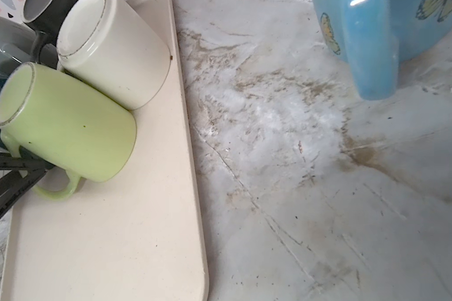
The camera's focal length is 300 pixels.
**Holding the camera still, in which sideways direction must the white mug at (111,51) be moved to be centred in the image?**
right

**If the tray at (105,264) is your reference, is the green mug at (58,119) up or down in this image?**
up

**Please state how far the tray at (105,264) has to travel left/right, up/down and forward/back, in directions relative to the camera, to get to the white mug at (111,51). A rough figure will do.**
1cm to the right, 18cm up, 2cm back

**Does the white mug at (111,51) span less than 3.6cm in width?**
no

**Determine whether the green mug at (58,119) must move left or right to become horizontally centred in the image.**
right

